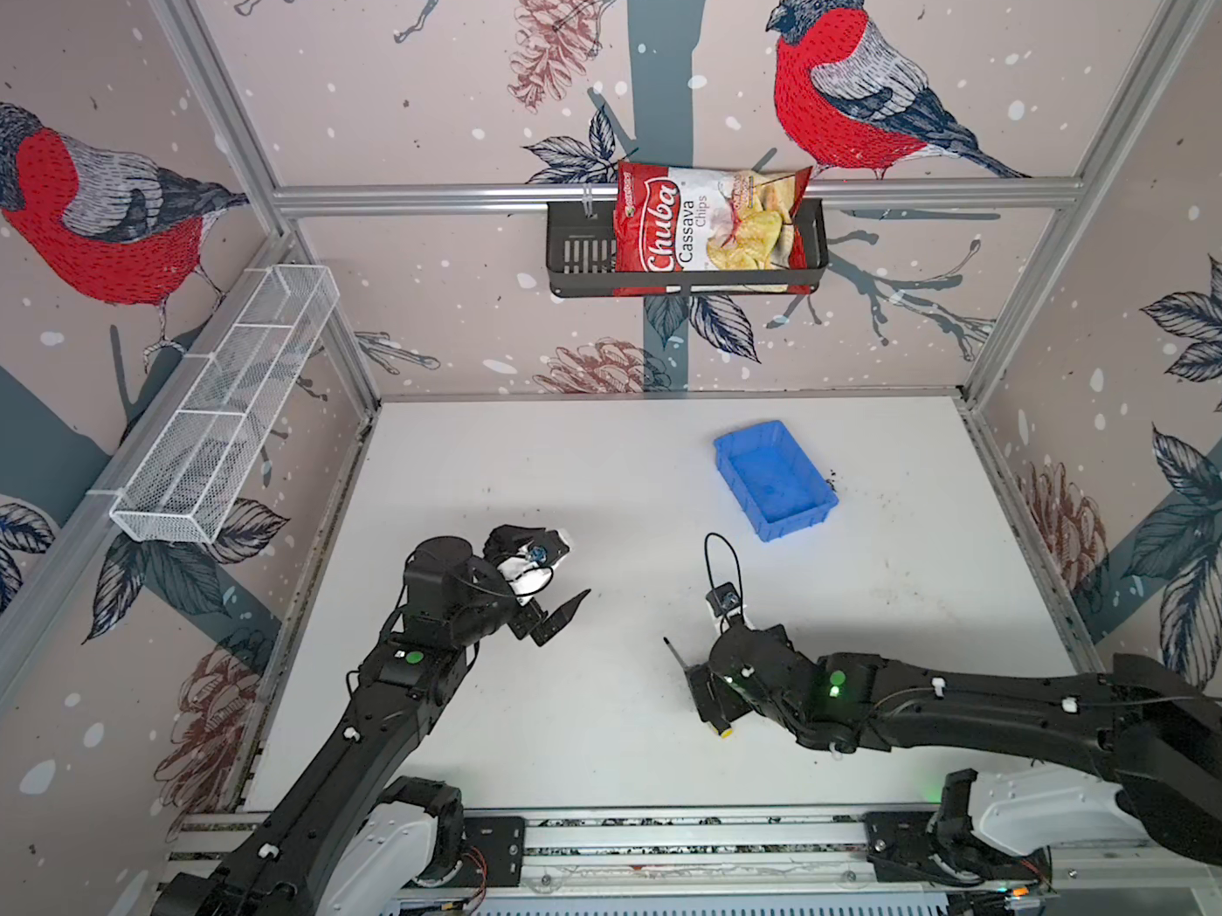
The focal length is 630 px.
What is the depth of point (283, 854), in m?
0.432
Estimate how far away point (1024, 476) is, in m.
1.119
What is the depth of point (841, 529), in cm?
105.1
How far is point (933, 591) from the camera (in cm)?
97.5
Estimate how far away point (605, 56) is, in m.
0.837
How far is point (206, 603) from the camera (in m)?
0.825
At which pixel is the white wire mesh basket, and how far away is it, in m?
(181, 488), 0.708 m
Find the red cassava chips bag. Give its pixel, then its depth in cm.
(666, 217), 89.2 cm
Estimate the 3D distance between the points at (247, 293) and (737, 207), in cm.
68.2
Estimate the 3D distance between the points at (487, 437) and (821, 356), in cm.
66.0
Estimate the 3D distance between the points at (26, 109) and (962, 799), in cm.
113.6
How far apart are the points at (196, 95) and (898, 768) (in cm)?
125.6
